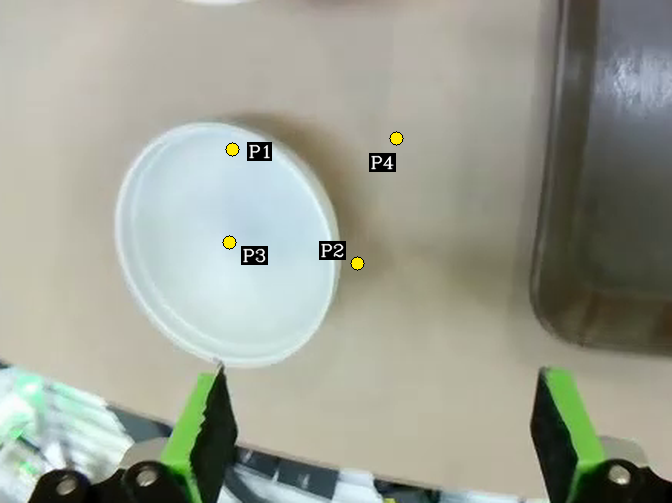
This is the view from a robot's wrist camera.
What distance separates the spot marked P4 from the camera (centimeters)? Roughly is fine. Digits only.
25

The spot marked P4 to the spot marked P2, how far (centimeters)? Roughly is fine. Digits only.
7

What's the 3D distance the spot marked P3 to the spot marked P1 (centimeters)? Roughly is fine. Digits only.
5

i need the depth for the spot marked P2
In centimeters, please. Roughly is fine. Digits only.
28

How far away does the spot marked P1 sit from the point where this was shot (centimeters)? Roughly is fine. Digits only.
27

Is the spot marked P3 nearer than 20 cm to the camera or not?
no

